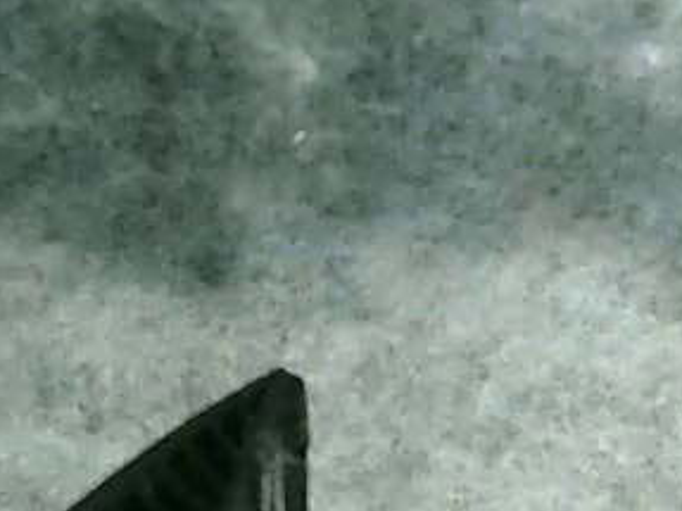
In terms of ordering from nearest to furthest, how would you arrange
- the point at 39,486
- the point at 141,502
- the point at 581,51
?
1. the point at 141,502
2. the point at 581,51
3. the point at 39,486

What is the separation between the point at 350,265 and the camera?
0.131 m

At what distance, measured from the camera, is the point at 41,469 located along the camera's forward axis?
0.142 meters

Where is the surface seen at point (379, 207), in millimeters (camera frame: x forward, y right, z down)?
(128, 5, -6)

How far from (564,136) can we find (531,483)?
0.046 m

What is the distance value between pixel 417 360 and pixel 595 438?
0.084 feet

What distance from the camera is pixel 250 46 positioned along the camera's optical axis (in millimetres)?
123

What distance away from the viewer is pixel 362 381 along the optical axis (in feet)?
0.446

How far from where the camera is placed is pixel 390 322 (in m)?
0.133

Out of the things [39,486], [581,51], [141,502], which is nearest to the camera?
[141,502]

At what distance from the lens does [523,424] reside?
13.7 cm

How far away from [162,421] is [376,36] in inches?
2.22

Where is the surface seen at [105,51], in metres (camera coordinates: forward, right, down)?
(0.124, -0.027, -0.023)

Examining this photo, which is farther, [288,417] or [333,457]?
[333,457]

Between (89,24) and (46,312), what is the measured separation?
0.036 metres

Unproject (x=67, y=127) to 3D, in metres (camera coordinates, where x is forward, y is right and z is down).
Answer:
(0.127, -0.032, -0.015)

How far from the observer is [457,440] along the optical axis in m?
0.138

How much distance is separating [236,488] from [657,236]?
0.192 ft

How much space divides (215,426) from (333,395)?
2.8 centimetres

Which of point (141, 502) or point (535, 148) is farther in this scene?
point (535, 148)

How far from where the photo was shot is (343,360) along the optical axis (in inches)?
5.32

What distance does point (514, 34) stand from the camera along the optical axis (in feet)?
0.397
